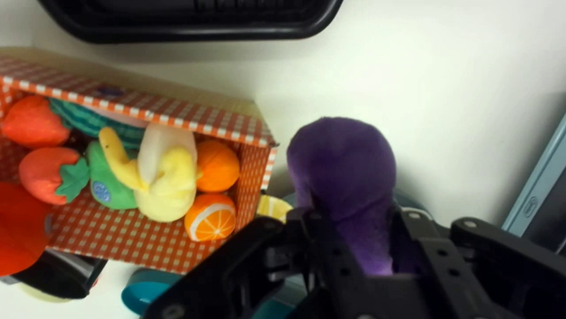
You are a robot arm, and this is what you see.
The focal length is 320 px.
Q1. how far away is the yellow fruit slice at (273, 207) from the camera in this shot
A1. 10.7in

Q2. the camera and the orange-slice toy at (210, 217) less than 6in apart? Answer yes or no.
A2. no

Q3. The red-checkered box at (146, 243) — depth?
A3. 13.6in

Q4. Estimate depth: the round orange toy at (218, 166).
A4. 12.8in

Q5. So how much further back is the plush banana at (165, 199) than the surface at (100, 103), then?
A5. 1.6in

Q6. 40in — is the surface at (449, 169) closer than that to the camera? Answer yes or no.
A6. yes

